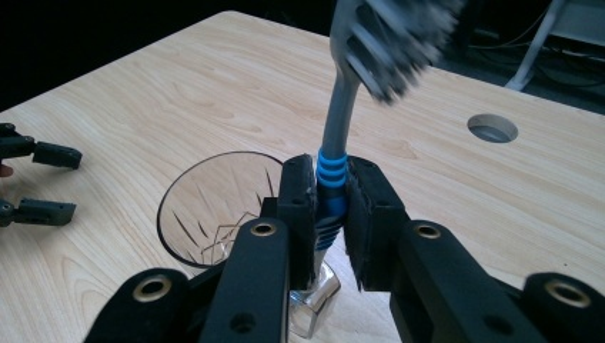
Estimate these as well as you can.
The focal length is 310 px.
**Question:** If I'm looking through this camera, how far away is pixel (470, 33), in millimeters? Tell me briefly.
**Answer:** Approximately 1529mm.

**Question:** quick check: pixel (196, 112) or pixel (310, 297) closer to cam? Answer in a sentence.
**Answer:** Pixel (310, 297) is the nearer one.

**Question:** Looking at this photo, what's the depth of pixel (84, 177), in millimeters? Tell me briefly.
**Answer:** Maybe 334mm.

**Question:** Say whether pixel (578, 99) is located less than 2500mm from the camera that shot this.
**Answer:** Yes.

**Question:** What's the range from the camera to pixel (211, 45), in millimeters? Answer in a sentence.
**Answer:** It's about 531mm away.

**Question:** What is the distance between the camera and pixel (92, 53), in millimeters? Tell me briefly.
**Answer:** Around 817mm.

